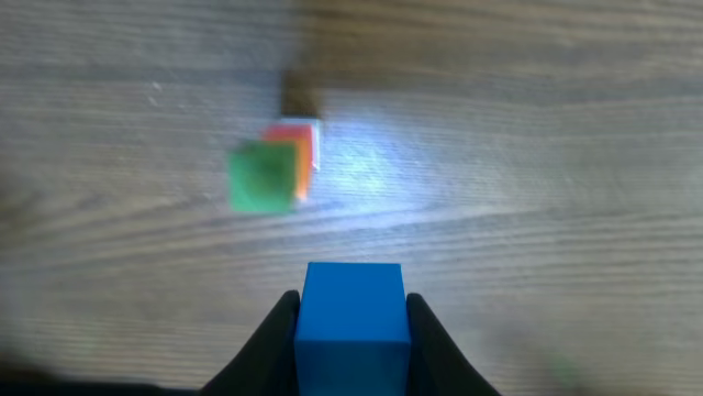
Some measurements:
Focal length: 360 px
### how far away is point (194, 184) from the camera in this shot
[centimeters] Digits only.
26.4

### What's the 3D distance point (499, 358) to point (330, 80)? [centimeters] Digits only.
27.3

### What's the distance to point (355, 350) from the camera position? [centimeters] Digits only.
7.8

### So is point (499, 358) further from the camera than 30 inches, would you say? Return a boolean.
False

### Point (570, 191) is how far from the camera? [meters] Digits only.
0.255

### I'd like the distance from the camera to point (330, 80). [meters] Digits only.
0.232

